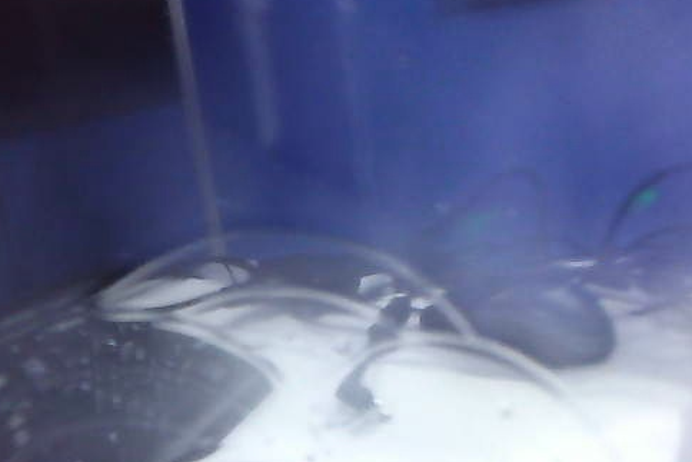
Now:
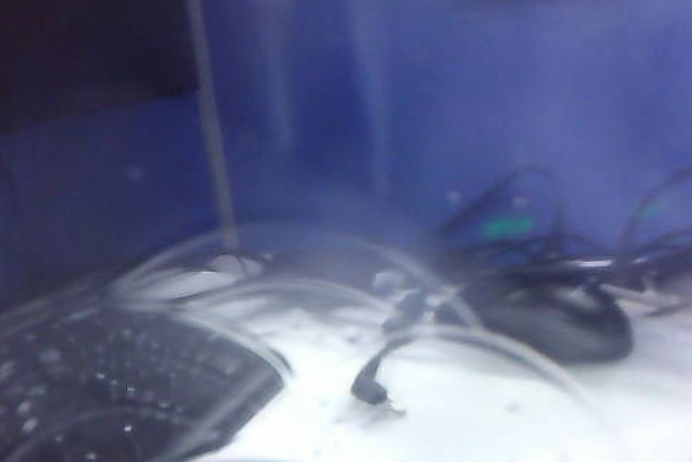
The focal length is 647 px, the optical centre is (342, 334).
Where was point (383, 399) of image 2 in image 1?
[371, 404]
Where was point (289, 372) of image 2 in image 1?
[278, 378]
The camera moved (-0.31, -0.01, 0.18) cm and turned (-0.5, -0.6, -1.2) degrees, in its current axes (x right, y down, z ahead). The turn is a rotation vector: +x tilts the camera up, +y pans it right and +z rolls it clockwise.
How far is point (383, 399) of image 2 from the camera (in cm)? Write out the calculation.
Match in image 1: (371, 404)
Lens distortion: small
With the camera's turn undone = (371, 404) rotated by (0.5, 0.6, 1.2) degrees = (376, 399)
Parallax in x = 376 - 383 = -7 px, too small to triangulate
Estimated depth ≈ 31.2 cm
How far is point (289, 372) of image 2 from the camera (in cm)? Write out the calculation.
Match in image 1: (278, 378)
Lens distortion: small
With the camera's turn undone = (278, 378) rotated by (0.5, 0.6, 1.2) degrees = (284, 371)
Parallax in x = 284 - 289 = -5 px, too small to triangulate
Estimated depth ≈ 34.2 cm
